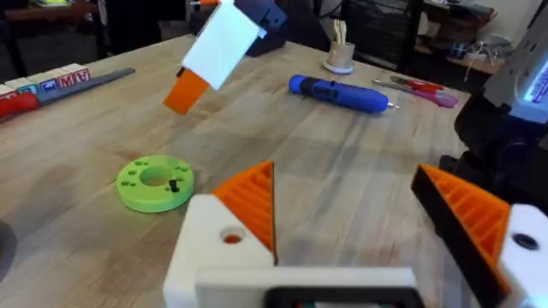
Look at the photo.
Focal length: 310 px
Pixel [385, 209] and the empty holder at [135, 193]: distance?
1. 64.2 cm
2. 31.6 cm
2. 31.6 cm
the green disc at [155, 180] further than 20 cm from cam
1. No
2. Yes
2. Yes
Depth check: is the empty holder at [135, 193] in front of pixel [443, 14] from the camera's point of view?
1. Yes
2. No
1. Yes
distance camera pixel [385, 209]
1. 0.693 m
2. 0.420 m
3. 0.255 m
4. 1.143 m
2. 0.420 m
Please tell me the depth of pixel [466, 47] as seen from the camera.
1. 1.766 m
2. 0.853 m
1. 1.766 m
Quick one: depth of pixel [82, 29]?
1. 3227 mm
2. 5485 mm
1. 3227 mm
